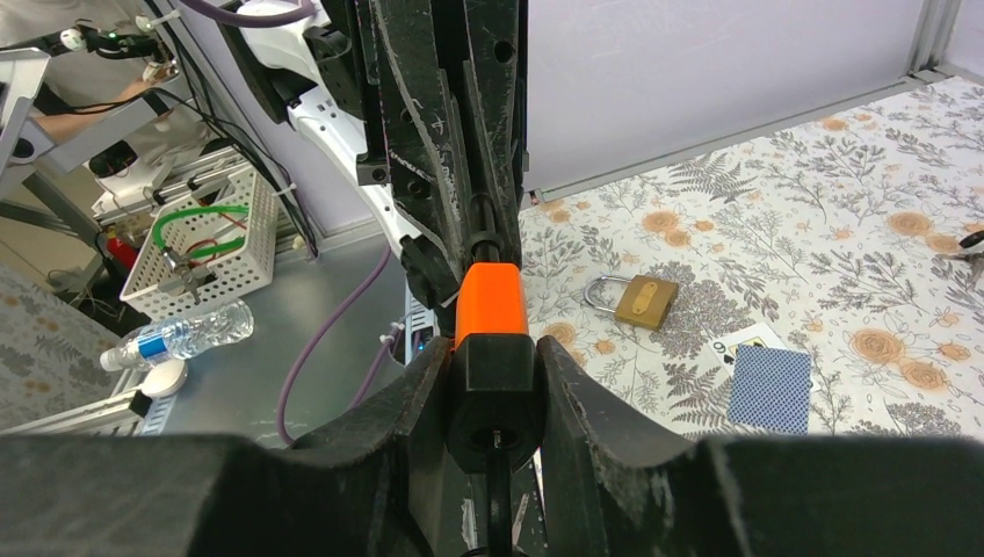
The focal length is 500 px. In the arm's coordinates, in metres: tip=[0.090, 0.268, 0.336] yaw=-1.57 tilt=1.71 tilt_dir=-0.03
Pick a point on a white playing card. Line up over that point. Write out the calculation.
White playing card: pixel (757, 335)
Going straight down, the gripper lands at: (494, 345)
Gap right in the picture ≈ 0.175 m
Gap up in the picture ≈ 0.240 m
Picture right, in the arm's axes = (cos(yaw), sin(yaw)) = (cos(-1.57), sin(-1.57)) = (0.001, -1.000)
Picture up, in the arm's axes = (-sin(yaw), cos(yaw)) = (1.000, 0.001)
Move = gap right · picture right + gap up · picture up = 0.175 · (0.001, -1.000) + 0.240 · (1.000, 0.001) = (0.240, -0.175) m
New position = tip + move = (0.090, 0.268) + (0.240, -0.175) = (0.330, 0.093) m
Length of the move = √(0.240² + (-0.175)²) = 0.297 m
Lined up to begin with (within 0.02 m)? 0.297 ≥ 0.02, so no
